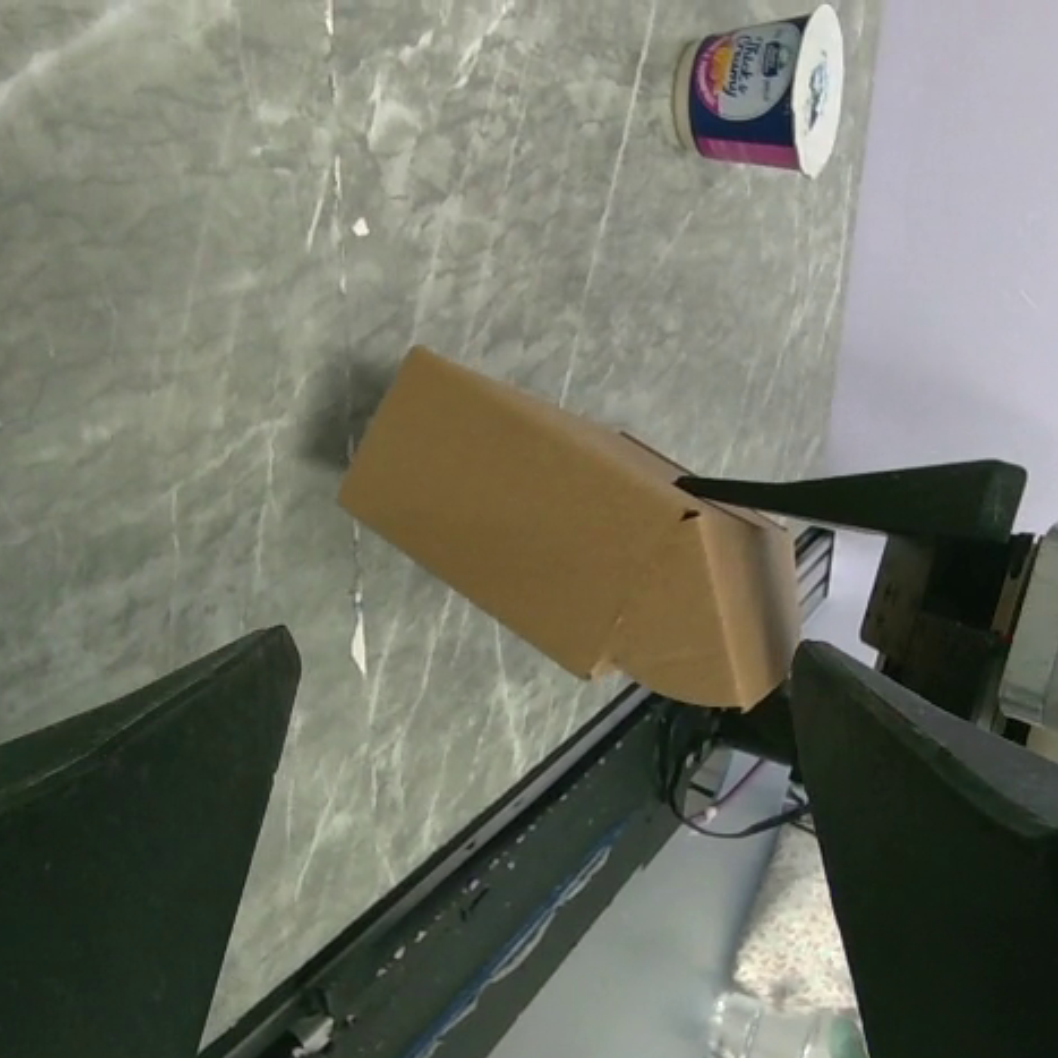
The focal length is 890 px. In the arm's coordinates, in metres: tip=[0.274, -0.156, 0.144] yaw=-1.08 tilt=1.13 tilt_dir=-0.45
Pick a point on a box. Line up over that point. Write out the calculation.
Box: pixel (535, 508)
Spot straight below the gripper: (71, 529)
Offset right in the picture ≈ 0.072 m
Offset up in the picture ≈ 0.003 m
Picture right, in the arm's axes = (cos(yaw), sin(yaw)) = (cos(-1.08), sin(-1.08)) = (0.471, -0.882)
Picture up, in the arm's axes = (-sin(yaw), cos(yaw)) = (0.882, 0.471)
Move = offset right · picture right + offset up · picture up = 0.072 · (0.471, -0.882) + 0.003 · (0.882, 0.471) = (0.037, -0.062) m
Target = tip + move = (0.274, -0.156) + (0.037, -0.062) = (0.311, -0.218) m
Length of the move = √(0.037² + (-0.062)²) = 0.072 m
Lined up before moving (within 0.02 m)? 0.072 ≥ 0.02, so no
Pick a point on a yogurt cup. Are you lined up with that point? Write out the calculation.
Yogurt cup: pixel (755, 89)
Spot straight below the gripper: (71, 529)
Offset right in the picture ≈ 0.308 m
Offset up in the picture ≈ 0.138 m
Picture right, in the arm's axes = (cos(yaw), sin(yaw)) = (cos(-1.08), sin(-1.08)) = (0.471, -0.882)
Picture up, in the arm's axes = (-sin(yaw), cos(yaw)) = (0.882, 0.471)
Move = offset right · picture right + offset up · picture up = 0.308 · (0.471, -0.882) + 0.138 · (0.882, 0.471) = (0.267, -0.207) m
Target = tip + move = (0.274, -0.156) + (0.267, -0.207) = (0.541, -0.363) m
Length of the move = √(0.267² + (-0.207)²) = 0.338 m
Lined up (within 0.02 m)? 0.338 ≥ 0.02, so no
